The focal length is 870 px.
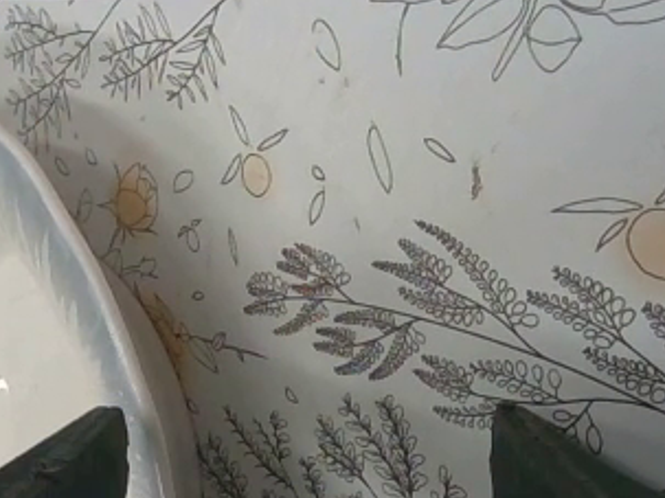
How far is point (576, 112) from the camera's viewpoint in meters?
0.135

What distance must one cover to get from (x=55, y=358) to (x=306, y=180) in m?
0.116

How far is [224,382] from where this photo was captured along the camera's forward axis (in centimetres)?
20.5

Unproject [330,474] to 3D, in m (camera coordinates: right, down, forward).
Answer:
(-0.001, 0.049, 0.184)

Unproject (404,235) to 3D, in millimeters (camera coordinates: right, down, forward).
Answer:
(13, -2, 161)

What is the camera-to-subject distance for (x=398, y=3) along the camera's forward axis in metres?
0.155

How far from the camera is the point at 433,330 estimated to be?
160mm

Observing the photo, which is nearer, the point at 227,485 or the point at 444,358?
the point at 444,358

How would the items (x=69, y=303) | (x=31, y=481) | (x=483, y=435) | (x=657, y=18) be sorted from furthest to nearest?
(x=69, y=303)
(x=483, y=435)
(x=657, y=18)
(x=31, y=481)

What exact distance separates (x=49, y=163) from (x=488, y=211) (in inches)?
5.73

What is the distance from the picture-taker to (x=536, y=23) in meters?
0.138

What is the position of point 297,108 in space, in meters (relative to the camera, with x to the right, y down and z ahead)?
(-0.007, -0.028, 0.175)

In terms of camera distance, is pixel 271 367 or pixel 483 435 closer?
pixel 483 435

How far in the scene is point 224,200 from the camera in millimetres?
195

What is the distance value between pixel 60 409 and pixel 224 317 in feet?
0.265

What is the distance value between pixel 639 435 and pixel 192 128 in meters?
0.118

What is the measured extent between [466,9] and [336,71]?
31mm

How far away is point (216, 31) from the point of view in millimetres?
189

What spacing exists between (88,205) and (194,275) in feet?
0.151

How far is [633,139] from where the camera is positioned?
0.129 m

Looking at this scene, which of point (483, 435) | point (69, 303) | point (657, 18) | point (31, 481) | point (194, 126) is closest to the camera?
point (31, 481)

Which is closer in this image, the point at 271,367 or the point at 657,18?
the point at 657,18

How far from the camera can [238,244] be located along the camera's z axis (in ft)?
0.636
